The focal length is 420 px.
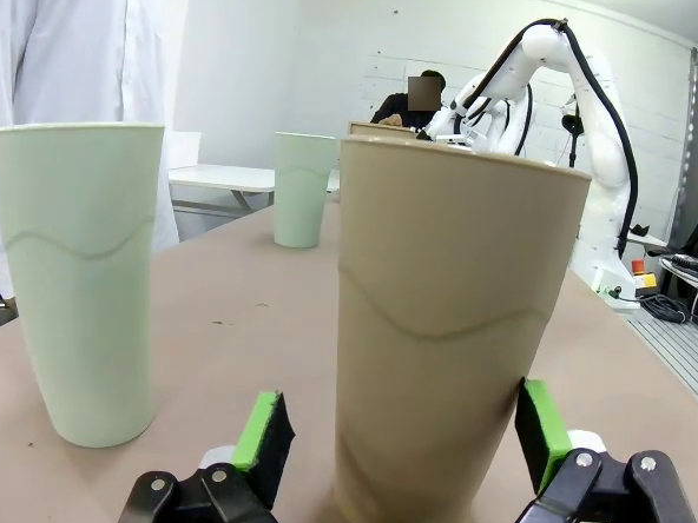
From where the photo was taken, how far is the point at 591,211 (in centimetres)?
89.8

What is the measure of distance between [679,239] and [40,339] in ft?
14.750

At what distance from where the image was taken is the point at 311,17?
3.336 meters

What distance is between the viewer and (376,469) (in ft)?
0.469

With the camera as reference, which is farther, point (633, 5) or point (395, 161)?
point (633, 5)

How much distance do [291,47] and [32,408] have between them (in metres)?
3.664

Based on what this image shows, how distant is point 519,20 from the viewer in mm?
3099

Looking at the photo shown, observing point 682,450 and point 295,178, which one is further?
point 295,178

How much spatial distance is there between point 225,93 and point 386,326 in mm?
2599

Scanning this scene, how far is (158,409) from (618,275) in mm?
1020

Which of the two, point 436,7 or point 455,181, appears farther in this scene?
point 436,7

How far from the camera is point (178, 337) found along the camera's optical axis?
0.313 metres

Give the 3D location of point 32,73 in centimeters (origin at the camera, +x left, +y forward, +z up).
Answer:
(46.6, 46.1, 28.1)

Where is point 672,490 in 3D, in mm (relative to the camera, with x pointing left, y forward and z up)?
(-68, 62, -48)

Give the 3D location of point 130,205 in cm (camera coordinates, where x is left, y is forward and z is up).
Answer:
(9.6, 16.9, 2.5)

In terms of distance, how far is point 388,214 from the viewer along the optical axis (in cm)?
11.3

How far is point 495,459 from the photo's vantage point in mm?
213

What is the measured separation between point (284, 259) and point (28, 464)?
0.415 meters

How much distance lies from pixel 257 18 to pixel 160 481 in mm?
3027

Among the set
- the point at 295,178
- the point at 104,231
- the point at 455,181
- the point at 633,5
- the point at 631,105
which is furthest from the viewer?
the point at 631,105

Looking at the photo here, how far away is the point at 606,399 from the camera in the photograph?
277 millimetres

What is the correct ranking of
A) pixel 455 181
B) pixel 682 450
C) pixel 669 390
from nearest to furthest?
pixel 455 181
pixel 682 450
pixel 669 390

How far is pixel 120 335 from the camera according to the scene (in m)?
0.183
